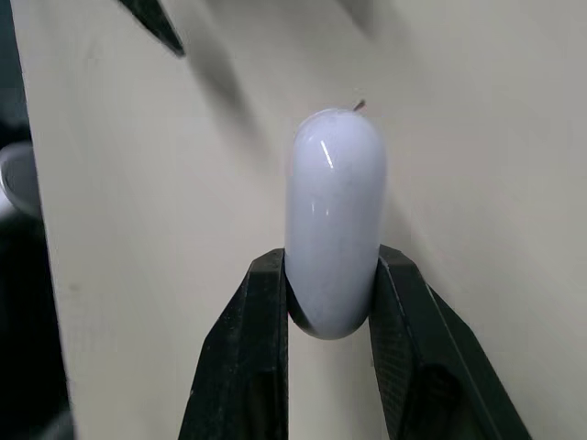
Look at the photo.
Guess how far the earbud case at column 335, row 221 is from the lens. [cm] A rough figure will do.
Approximately 7 cm.
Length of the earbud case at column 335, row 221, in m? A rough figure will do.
My estimate is 0.05 m.
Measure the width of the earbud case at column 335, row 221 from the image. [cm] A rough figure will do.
2 cm or so.
